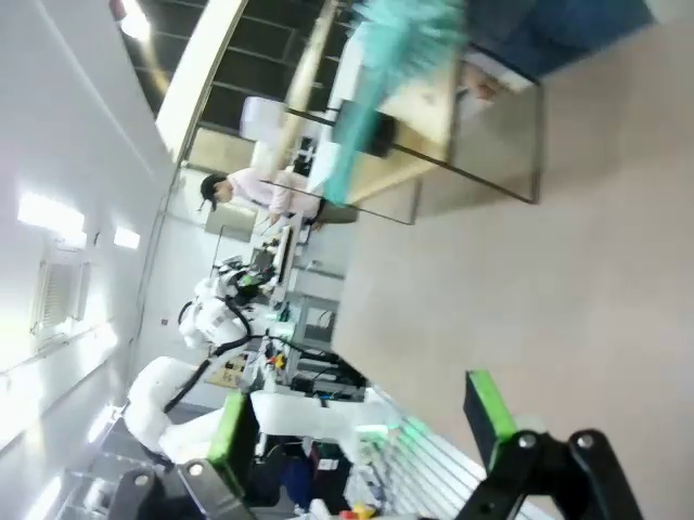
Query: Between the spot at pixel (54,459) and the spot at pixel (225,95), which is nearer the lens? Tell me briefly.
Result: Looks like the spot at pixel (54,459).
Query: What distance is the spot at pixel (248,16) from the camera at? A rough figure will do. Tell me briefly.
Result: 4.9m from the camera.
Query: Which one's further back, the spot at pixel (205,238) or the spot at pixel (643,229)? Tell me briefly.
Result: The spot at pixel (205,238), I'd say.
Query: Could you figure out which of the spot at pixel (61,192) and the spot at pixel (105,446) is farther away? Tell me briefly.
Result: Looks like the spot at pixel (105,446).
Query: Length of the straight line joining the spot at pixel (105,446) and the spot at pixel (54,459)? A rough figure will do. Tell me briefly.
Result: About 1.2m apart.
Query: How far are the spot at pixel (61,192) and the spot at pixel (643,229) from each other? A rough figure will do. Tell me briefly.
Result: It's about 3.6m.
